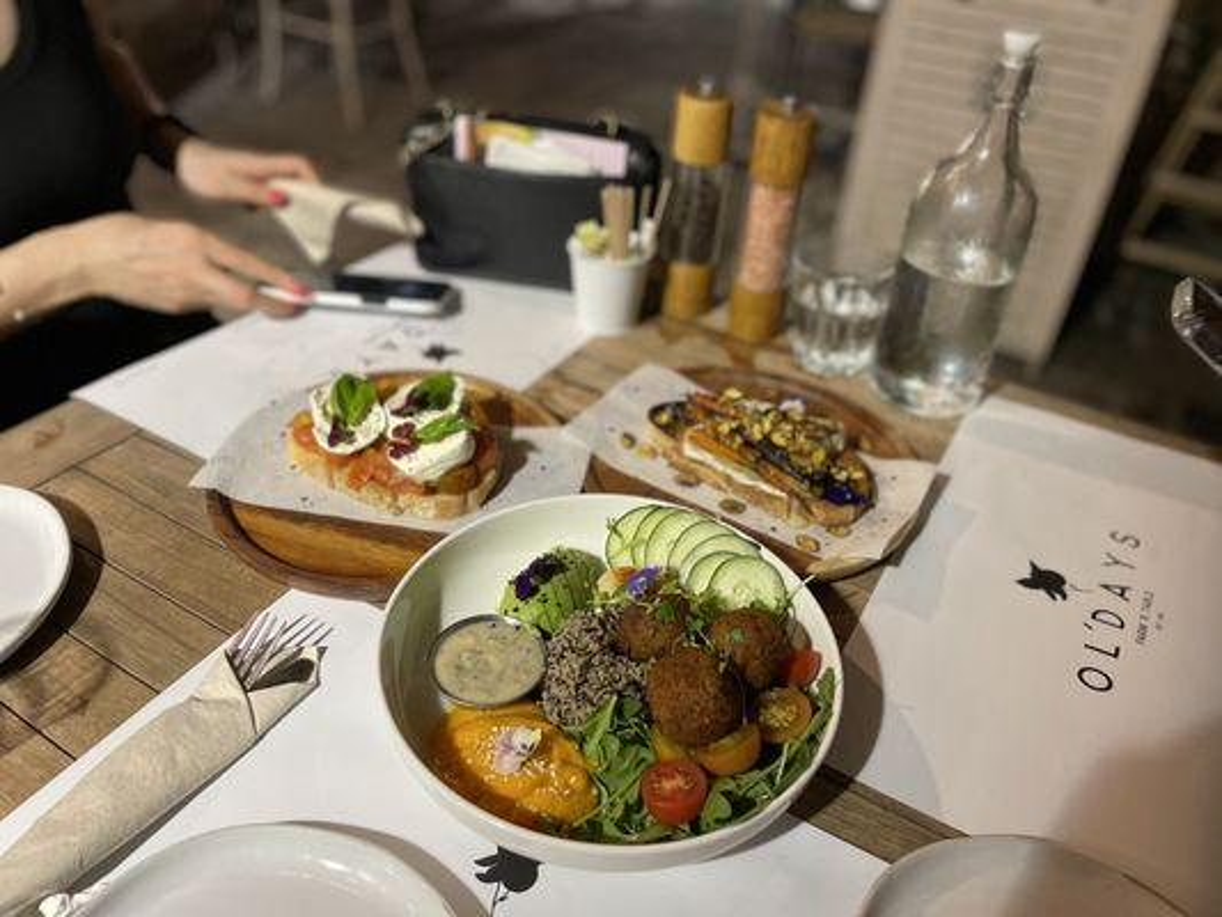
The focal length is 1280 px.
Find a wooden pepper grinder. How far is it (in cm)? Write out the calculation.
Pixel: (769, 216)
Edge pixels: (750, 340), (789, 97)
Apparent size = √((789 - 750)² + (340 - 97)²) = 246 px
Real size ≈ 18.2 cm
Depth = focal length · real size / apparent size = 1280 · 18.2 / 246 = 94.7 cm
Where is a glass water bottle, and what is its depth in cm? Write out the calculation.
Pixel: (961, 257)
Edge pixels: (920, 413), (1025, 33)
Apparent size = √((1025 - 920)² + (413 - 33)²) = 394 px
Real size ≈ 27.8 cm
Depth = focal length · real size / apparent size = 1280 · 27.8 / 394 = 90.3 cm
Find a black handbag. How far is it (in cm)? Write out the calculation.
Pixel: (512, 209)
Edge pixels: (416, 244), (659, 170)
Apparent size = √((659 - 416)² + (244 - 170)²) = 254 px
Real size ≈ 20.3 cm
Depth = focal length · real size / apparent size = 1280 · 20.3 / 254 = 102.3 cm
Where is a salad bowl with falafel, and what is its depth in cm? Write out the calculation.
Pixel: (611, 679)
Edge pixels: (381, 652), (835, 711)
Apparent size = √((835 - 381)² + (711 - 652)²) = 458 px
Real size ≈ 24.0 cm
Depth = focal length · real size / apparent size = 1280 · 24.0 / 458 = 67.1 cm
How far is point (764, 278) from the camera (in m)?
0.98
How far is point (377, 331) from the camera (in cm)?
98.9
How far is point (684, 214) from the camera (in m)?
0.99
